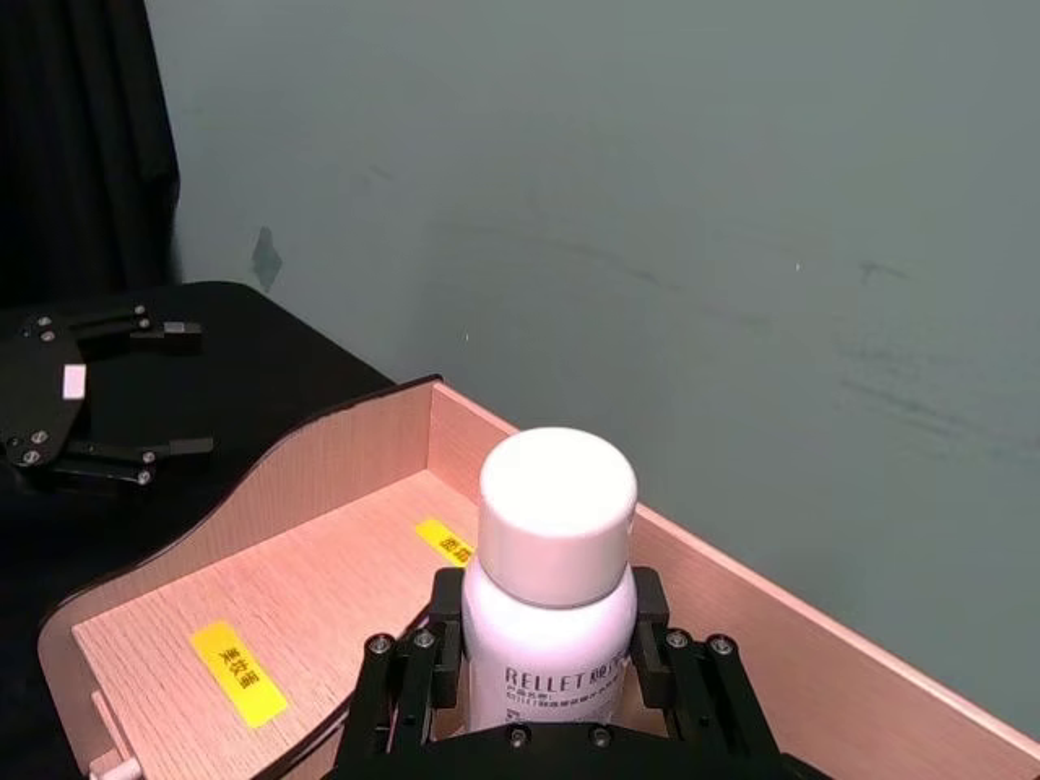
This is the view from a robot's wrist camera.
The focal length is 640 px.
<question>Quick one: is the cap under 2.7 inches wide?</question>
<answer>Yes</answer>
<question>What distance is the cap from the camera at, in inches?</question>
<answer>Roughly 5.2 inches</answer>
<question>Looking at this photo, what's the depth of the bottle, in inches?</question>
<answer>Roughly 5.0 inches</answer>
